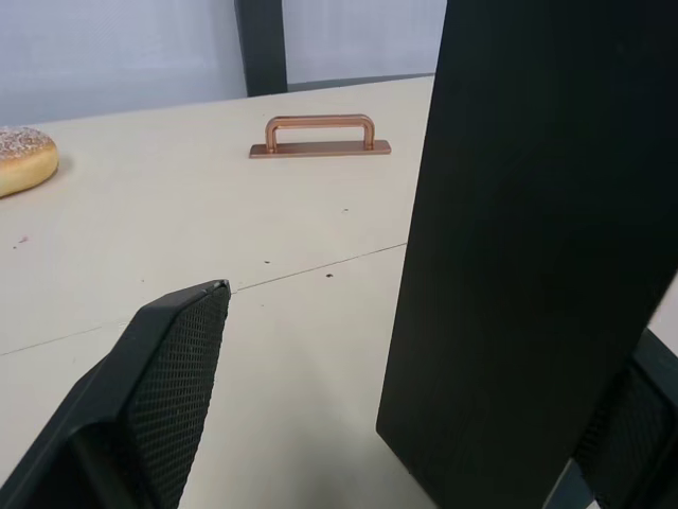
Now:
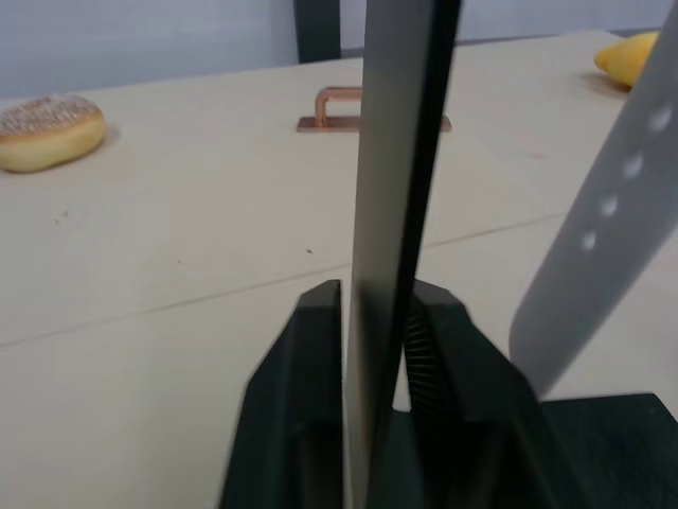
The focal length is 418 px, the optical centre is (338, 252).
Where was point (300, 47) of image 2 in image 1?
[248, 82]
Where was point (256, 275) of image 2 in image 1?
hidden
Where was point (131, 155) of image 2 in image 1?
[87, 183]
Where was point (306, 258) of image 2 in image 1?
[263, 268]
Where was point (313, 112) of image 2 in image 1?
[264, 140]
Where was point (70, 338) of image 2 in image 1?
[38, 350]
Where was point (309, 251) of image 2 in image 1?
[267, 263]
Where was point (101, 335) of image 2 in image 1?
[69, 345]
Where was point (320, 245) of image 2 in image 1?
[275, 256]
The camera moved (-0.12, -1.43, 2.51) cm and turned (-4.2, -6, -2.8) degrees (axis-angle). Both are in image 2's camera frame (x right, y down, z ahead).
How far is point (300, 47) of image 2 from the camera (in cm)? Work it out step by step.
Match in image 1: (248, 82)
Lens distortion: small
Without the rotation = (248, 82) rotated by (4.2, 6, 2.8) degrees = (300, 45)
Disparity in y = 45 - 47 = -2 px, too small to triangulate
Depth ≈ 66.9 cm
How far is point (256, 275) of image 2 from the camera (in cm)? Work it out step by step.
Match in image 1: hidden, so can't triangulate
Depth ≈ 22.3 cm
